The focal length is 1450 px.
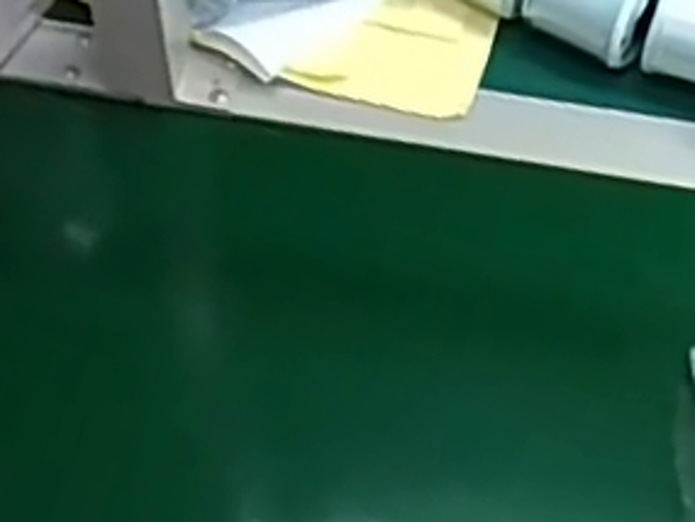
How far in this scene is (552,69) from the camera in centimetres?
77.7

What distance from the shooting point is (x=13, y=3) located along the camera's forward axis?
0.766 meters

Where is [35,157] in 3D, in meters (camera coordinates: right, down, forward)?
(-0.211, -0.070, 0.975)

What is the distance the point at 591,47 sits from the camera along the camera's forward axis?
0.748m

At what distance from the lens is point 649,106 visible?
76.0cm

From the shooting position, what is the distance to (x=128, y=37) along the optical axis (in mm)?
729

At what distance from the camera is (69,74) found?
2.568 feet

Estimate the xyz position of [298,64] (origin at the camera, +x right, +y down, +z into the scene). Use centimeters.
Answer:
(-2.6, -10.4, 76.6)

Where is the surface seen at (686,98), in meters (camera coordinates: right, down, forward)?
(0.174, -0.083, 0.751)

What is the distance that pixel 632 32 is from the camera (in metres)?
0.741

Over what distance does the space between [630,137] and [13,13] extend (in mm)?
332

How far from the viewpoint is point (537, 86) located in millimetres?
771

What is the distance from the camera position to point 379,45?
774mm
